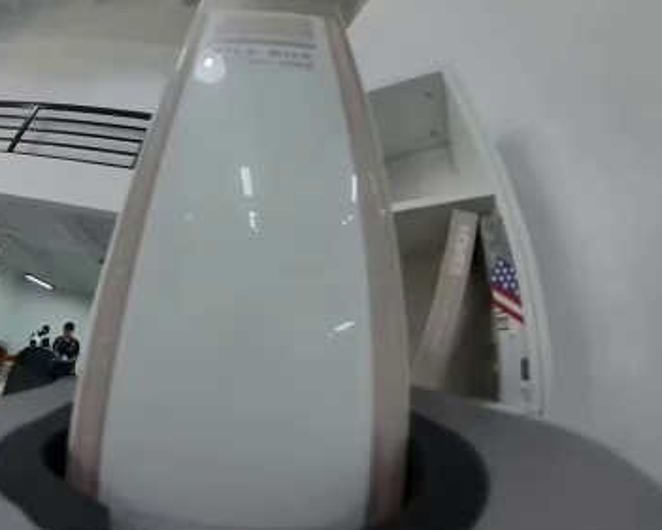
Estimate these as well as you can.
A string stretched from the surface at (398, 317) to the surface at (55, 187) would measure 2.91 metres.
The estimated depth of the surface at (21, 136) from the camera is 1.69 metres.
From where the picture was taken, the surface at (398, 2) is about 1.21 metres away.
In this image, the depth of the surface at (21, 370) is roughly 1.16 metres.
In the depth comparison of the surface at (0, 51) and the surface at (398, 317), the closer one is the surface at (398, 317).
